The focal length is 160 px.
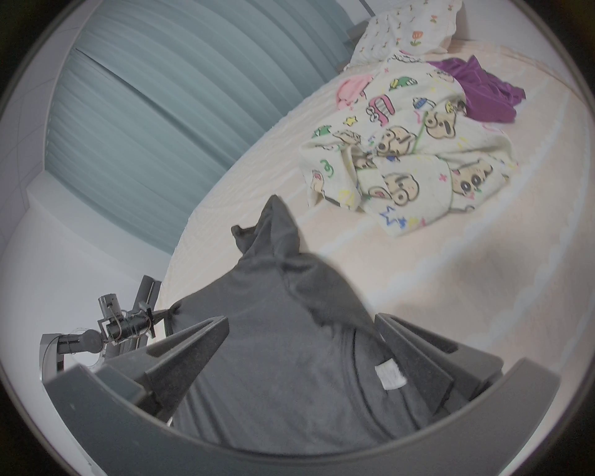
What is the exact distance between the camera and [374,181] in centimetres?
16.1

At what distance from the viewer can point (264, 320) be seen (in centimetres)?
19.5

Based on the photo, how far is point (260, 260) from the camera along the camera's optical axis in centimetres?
25.9

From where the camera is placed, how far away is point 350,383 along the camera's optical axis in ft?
0.336

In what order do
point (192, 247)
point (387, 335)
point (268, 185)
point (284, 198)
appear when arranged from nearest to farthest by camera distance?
point (387, 335) < point (284, 198) < point (268, 185) < point (192, 247)

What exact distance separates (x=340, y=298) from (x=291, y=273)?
2.86 inches

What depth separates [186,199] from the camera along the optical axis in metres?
1.508

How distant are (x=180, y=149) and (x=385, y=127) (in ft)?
5.385

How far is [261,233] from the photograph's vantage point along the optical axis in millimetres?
285

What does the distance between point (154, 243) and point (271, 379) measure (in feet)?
8.781

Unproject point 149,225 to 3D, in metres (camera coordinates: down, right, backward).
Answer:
(-0.171, -1.910, -1.631)

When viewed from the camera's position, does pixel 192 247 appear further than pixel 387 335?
Yes

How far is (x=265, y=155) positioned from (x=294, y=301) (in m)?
0.592

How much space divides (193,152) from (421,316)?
1.695 meters

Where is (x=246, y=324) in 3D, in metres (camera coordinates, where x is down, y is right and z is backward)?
(0.126, -0.074, -0.211)

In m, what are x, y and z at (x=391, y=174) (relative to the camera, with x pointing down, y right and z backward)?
(-0.063, 0.093, -0.138)

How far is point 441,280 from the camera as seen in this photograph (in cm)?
10.2

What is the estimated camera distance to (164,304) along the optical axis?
2.012 ft

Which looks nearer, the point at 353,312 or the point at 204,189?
the point at 353,312

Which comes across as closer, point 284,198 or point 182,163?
point 284,198

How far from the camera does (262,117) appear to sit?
42.73 inches

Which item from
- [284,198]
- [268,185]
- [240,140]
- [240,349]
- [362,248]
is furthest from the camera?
[240,140]

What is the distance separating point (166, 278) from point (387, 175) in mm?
1118
